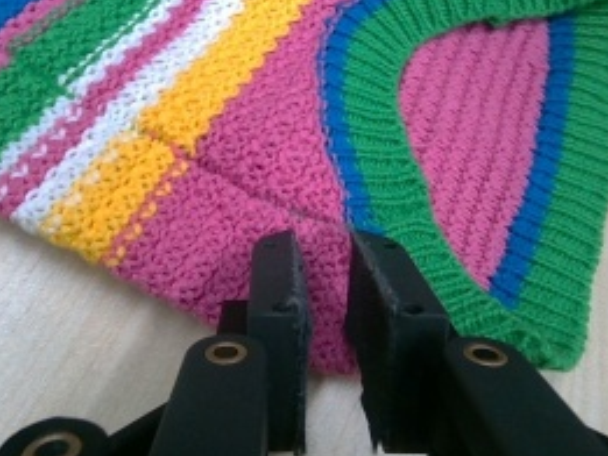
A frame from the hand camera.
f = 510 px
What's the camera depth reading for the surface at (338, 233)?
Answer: 0.104 m
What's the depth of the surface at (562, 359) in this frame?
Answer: 0.106 m
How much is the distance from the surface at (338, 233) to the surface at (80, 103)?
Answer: 0.059 m
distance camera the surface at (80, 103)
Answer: 0.101 m
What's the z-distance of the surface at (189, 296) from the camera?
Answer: 0.093 m
